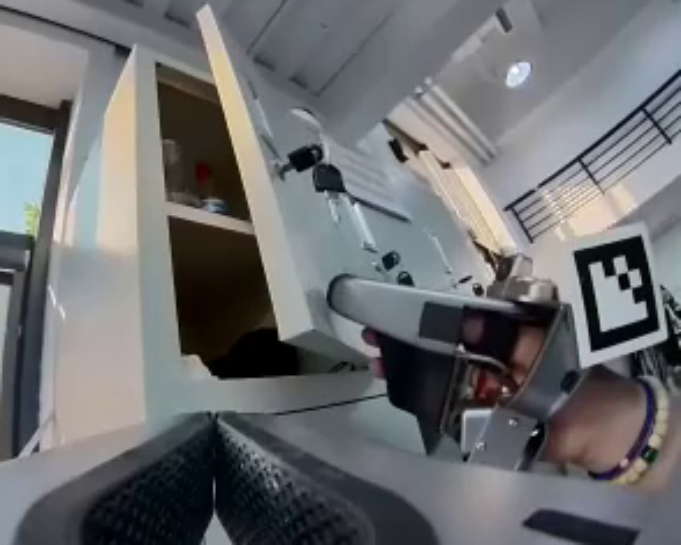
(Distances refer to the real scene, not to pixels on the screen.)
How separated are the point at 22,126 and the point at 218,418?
57.99 inches

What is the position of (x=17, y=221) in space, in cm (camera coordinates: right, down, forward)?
(-95.8, -14.7, 74.6)

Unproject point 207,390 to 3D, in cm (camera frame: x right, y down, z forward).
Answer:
(-9.2, 8.9, 23.7)

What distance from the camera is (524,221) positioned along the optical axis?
21.766ft

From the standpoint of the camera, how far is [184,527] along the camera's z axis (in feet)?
0.272

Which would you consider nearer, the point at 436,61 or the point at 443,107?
the point at 436,61

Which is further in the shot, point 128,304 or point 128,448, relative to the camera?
point 128,304

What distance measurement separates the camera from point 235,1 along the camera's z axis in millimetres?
1215

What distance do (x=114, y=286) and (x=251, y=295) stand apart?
12.30 inches

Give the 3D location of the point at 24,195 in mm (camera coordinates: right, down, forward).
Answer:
(-991, -243, 793)

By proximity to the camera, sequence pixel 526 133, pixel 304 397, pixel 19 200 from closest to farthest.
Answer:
pixel 304 397, pixel 19 200, pixel 526 133

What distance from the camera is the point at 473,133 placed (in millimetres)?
6195

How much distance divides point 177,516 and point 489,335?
7.03 inches

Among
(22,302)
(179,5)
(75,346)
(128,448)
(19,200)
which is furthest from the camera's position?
(179,5)

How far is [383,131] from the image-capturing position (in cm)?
295.5

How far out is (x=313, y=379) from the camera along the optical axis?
0.326 metres

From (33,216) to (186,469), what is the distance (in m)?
1.127

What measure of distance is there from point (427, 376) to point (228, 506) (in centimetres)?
18.7

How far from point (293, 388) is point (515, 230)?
7.162m

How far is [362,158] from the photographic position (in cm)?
72.9

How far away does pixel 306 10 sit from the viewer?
1.395m

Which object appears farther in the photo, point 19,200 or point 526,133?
point 526,133

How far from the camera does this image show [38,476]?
53 mm
